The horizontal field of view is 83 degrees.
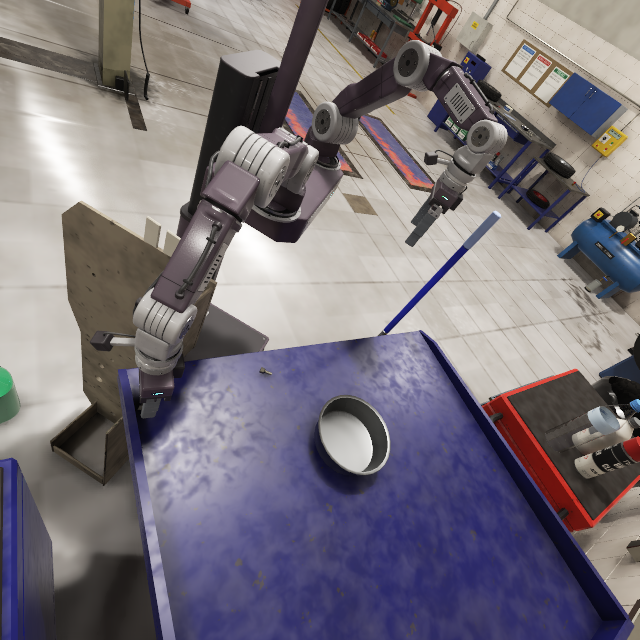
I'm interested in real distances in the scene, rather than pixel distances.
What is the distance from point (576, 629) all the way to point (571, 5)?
789.1cm

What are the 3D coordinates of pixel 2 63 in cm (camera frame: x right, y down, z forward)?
(-223.2, -180.3, 254.7)

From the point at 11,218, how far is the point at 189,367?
1740 mm

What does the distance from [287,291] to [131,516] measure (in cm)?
148.0

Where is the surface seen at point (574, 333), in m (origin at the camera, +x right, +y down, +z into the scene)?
(2.790, 0.148, 3.971)

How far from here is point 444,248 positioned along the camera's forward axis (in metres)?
3.853

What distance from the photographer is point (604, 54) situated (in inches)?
204.43

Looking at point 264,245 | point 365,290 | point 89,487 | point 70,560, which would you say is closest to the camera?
point 70,560

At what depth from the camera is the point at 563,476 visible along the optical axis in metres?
1.187

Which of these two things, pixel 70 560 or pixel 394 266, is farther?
pixel 394 266

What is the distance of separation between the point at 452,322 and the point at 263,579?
272.1 cm

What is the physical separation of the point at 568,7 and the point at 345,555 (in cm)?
804.0

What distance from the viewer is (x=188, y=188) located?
2597 millimetres

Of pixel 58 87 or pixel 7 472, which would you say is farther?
pixel 58 87

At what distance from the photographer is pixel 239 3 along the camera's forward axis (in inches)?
249.70

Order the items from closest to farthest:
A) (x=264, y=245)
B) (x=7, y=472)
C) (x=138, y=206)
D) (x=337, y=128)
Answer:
1. (x=7, y=472)
2. (x=337, y=128)
3. (x=138, y=206)
4. (x=264, y=245)

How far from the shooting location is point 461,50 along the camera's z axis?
696.4 cm

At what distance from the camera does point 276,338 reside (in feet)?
6.909

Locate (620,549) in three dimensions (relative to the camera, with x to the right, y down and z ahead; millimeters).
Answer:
(1227, 937, 1479)

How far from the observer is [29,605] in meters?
0.584

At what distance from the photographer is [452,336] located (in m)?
2.906

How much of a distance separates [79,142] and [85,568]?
2469 mm

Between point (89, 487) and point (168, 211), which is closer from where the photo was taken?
point (89, 487)
